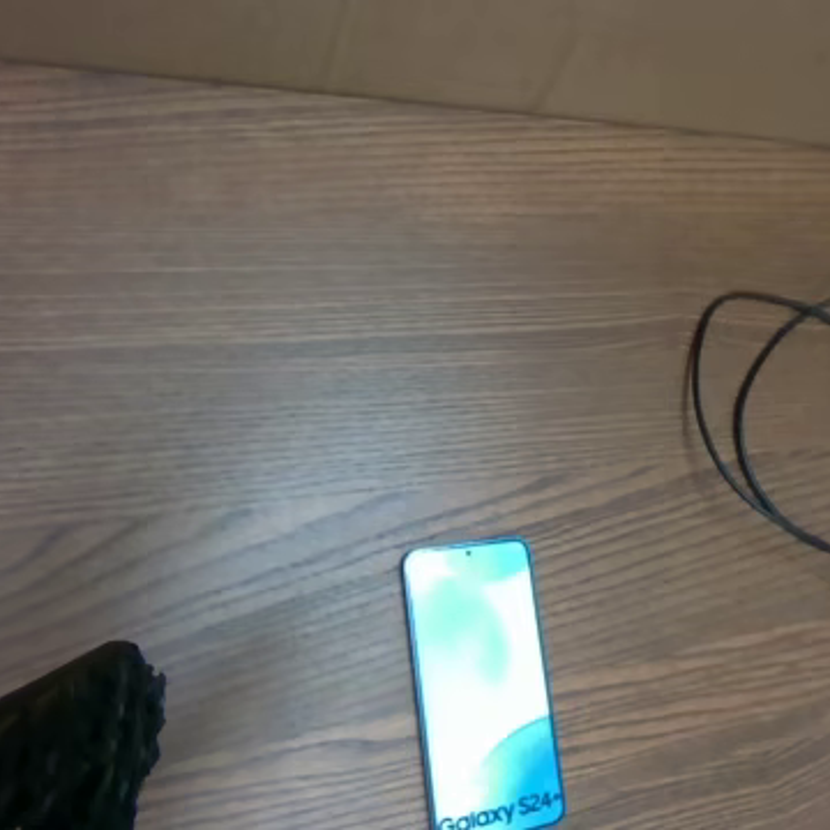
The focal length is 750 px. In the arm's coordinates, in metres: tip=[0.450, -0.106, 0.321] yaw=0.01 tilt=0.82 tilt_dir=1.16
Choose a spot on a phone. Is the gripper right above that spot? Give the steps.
Phone: at (494, 773)
Where the gripper would land: (262, 638)
Offset right in the picture ≈ 0.127 m
Offset up in the picture ≈ -0.071 m
Picture right, in the arm's axes = (cos(yaw), sin(yaw)) = (cos(0.01), sin(0.01)) = (1.000, 0.010)
Picture up, in the arm's axes = (-sin(yaw), cos(yaw)) = (-0.010, 1.000)
Move = offset right × picture right + offset up × picture up = 0.127 × (1.000, 0.010) + (-0.071) × (-0.010, 1.000) = (0.128, -0.070) m
Target = tip + move = (0.450, -0.106) + (0.128, -0.070) = (0.578, -0.176) m
Distance to move = √(0.128² + (-0.070)²) = 0.146 m
Lined up (within 0.02 m)? 0.146 ≥ 0.02, so no
